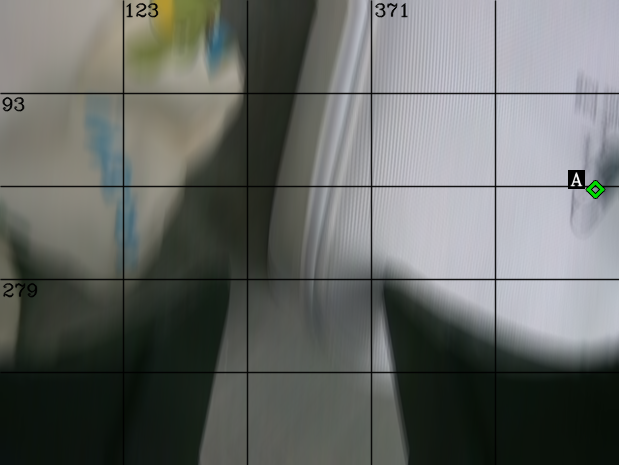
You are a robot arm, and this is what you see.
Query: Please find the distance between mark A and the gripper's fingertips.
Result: 14.7 centimetres
